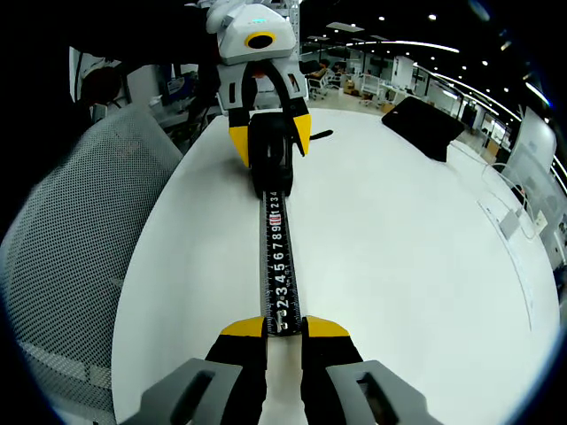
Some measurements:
checking depth order, point x=387, y=289 or point x=228, y=154 nearer the camera? Answer in JSON.
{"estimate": "point x=387, y=289"}
Please tell me the depth of point x=307, y=331 as seen from the camera. Measure in meters. Answer in JSON.
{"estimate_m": 0.086}
I need to know: is point x=138, y=119 nearer the camera than point x=281, y=232 is? Answer in JSON.
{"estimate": false}
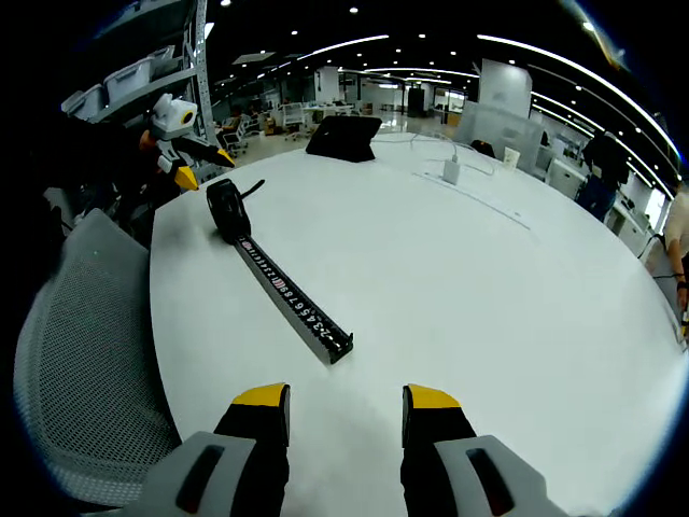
checking depth order, point x=466, y=199 or point x=239, y=147 nearer the camera? Answer in JSON.
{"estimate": "point x=466, y=199"}
Please tell me the depth of point x=265, y=185 as seen from the camera. Measure in meters. Answer in JSON.
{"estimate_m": 0.444}
I need to know: is point x=166, y=283 nearer the camera than point x=458, y=210 is? Answer in JSON.
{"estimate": true}
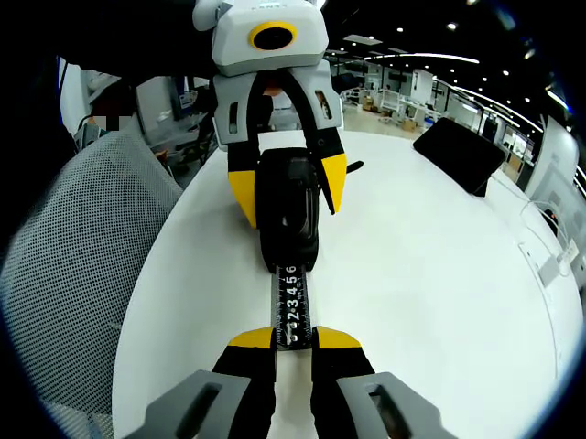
checking depth order, point x=420, y=203 or point x=389, y=78 nearer the camera? Answer in JSON.
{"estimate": "point x=420, y=203"}
Please tell me the depth of point x=253, y=242 as seen from the camera. Measure in meters. Answer in JSON.
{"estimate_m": 0.191}
I need to know: is point x=131, y=195 nearer the camera than point x=363, y=327 is? Answer in JSON.
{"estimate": false}
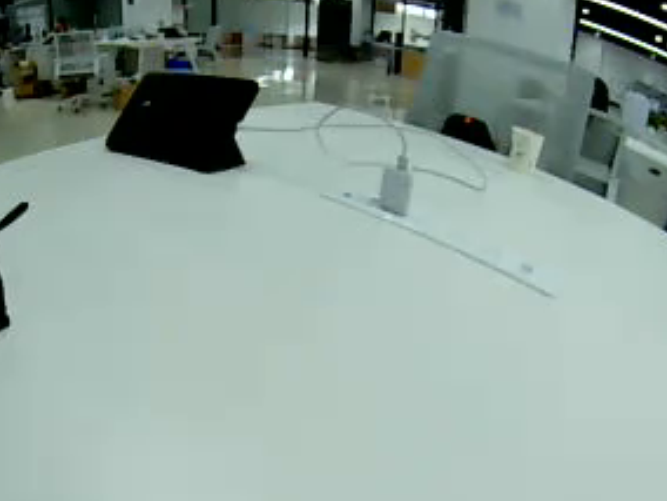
checking depth order, point x=393, y=398 or point x=78, y=288 nearer the camera? Answer in JSON.
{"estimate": "point x=393, y=398"}
Please tell me the depth of point x=179, y=55 as seen from the camera. Measure in meters. Answer in JSON.
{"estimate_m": 4.358}
I need to know: is point x=405, y=309 nearer the camera than point x=29, y=121 is? Answer in JSON.
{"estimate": true}
